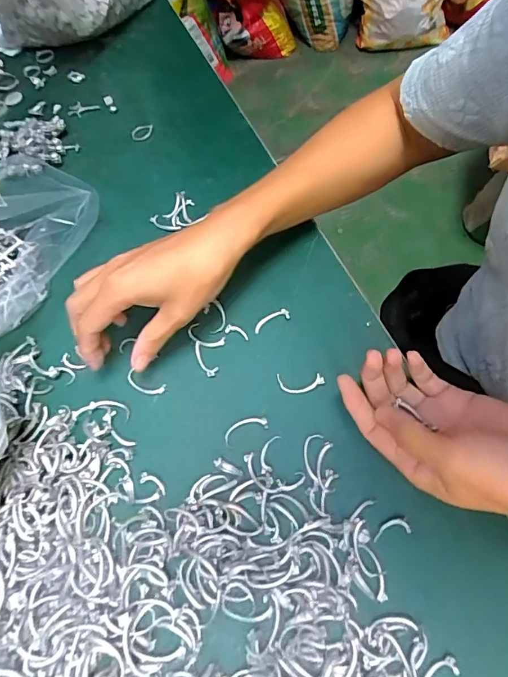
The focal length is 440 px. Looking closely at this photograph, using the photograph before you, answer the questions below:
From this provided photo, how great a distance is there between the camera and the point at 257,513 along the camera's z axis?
0.307 metres

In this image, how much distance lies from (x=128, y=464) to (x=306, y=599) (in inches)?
5.60

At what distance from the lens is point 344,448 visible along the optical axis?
309 millimetres

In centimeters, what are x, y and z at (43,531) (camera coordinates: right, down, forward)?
(-12.7, 11.4, 32.0)

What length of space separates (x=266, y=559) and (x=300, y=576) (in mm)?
22

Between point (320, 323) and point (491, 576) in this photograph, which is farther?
point (320, 323)

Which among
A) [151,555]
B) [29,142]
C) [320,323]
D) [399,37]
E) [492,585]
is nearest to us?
[492,585]

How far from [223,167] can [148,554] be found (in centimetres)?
31.1

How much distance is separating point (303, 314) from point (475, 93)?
201 mm

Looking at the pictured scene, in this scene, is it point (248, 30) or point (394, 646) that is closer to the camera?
point (394, 646)

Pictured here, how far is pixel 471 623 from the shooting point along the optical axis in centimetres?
26.9

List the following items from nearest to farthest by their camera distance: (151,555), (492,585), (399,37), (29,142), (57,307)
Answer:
(492,585) → (151,555) → (57,307) → (29,142) → (399,37)

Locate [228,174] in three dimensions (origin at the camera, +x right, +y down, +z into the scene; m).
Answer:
(-0.024, -0.161, 0.405)

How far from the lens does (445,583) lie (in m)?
0.277

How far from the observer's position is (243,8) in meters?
1.355

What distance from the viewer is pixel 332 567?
0.946ft

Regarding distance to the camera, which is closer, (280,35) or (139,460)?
(139,460)

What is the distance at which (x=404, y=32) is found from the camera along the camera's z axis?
1375 mm

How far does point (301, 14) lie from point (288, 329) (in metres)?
1.614

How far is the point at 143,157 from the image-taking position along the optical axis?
1.412ft

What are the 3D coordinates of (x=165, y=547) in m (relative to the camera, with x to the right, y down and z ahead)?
(-0.050, 0.123, 0.309)

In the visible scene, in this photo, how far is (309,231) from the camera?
366 millimetres

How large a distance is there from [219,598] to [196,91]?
454 mm
